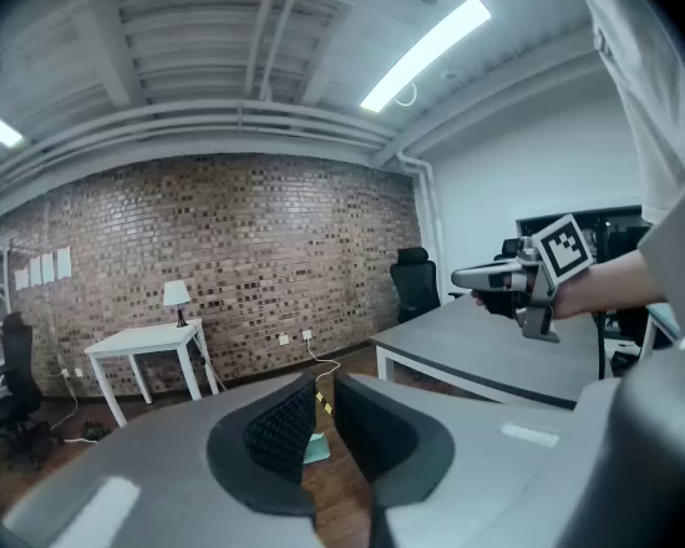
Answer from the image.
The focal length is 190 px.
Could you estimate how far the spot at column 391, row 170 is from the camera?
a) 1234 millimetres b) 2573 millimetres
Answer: b
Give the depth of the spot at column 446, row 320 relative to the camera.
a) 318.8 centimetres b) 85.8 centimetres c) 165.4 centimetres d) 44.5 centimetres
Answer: b
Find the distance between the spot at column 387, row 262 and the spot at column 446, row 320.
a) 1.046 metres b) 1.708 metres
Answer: b
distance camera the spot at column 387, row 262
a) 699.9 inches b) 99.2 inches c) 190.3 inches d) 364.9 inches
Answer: b
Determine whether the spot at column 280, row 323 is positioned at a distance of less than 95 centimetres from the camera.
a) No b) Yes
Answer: a
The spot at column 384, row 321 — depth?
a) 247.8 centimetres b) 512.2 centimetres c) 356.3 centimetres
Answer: a
